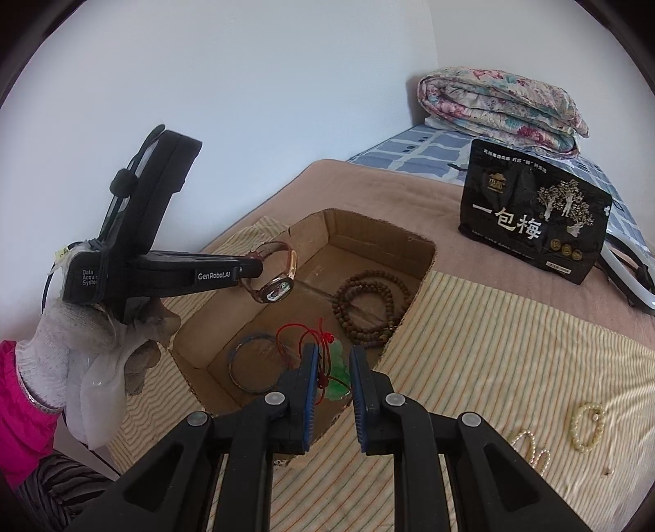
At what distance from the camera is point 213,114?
0.35 meters

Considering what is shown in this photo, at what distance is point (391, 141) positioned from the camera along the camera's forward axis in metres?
0.78

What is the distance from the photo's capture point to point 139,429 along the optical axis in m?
0.21

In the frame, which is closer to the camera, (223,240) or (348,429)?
(348,429)

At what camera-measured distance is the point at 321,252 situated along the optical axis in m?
0.35

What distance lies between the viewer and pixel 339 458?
182mm

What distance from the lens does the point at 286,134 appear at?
0.50 m

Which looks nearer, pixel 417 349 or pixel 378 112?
pixel 417 349

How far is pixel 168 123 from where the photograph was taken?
291 millimetres

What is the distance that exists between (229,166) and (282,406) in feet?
1.58

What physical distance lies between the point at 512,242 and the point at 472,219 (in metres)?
0.07

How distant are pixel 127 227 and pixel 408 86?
115.2cm

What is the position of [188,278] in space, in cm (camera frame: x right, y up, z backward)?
(-8.4, 0.3, -13.3)

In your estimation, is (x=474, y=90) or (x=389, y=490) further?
(x=474, y=90)

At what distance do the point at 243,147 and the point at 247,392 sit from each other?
0.44m

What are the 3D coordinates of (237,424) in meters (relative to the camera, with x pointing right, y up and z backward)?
(-0.030, -0.045, -0.069)

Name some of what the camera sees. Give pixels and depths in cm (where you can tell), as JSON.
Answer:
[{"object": "box", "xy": [426, 250], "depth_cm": 26.3}, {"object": "watch", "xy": [277, 287], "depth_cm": 21.9}, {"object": "red cord", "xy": [295, 336]}, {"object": "green jade pendant", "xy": [339, 377], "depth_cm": 12.6}, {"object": "striped cloth", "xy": [491, 348], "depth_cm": 22.1}, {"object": "black snack bag", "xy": [532, 221], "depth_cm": 26.1}]

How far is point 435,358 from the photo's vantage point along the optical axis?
0.23m
